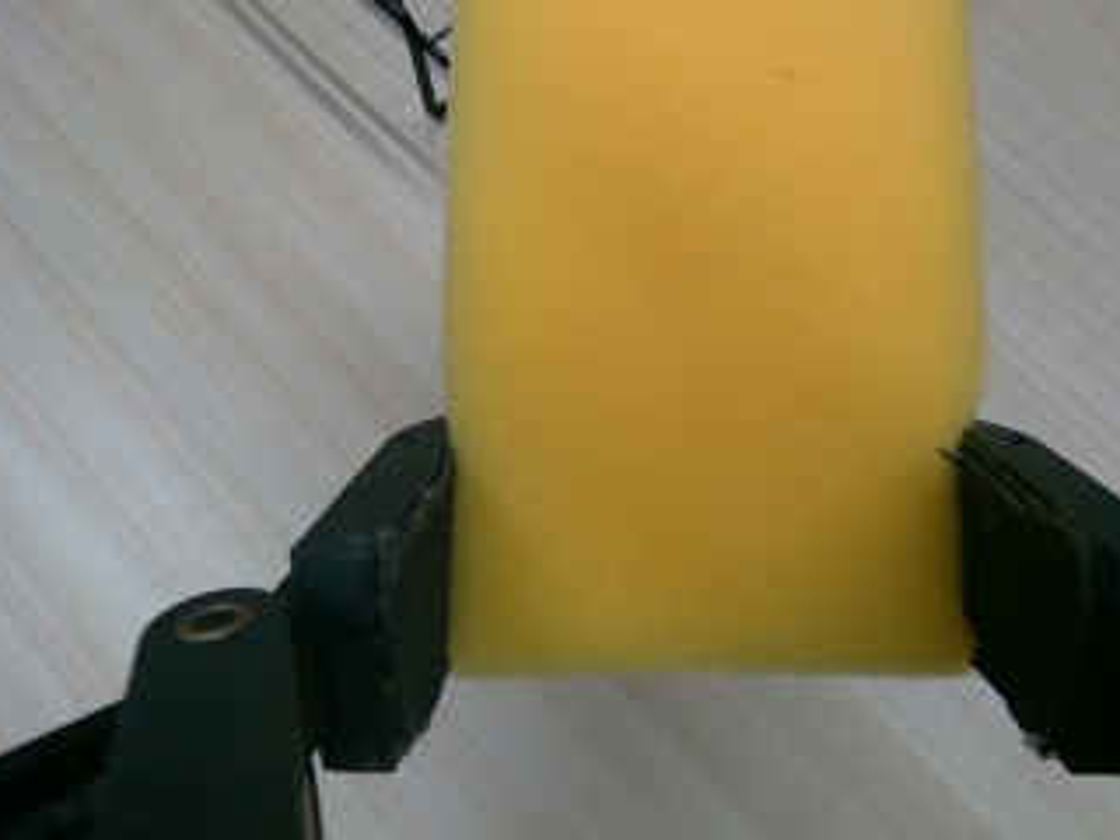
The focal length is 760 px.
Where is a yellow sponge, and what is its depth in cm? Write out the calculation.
Pixel: (715, 327)
Opposite edges: (446, 337), (981, 337)
Apparent span = 981 - 446 = 535 px
True span ~ 6.7 cm
Depth = focal length * true span / apparent span = 760 * 6.7 / 535 = 9.5 cm
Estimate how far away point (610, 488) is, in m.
0.09
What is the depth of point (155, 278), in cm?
22.5
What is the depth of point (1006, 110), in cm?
27.4
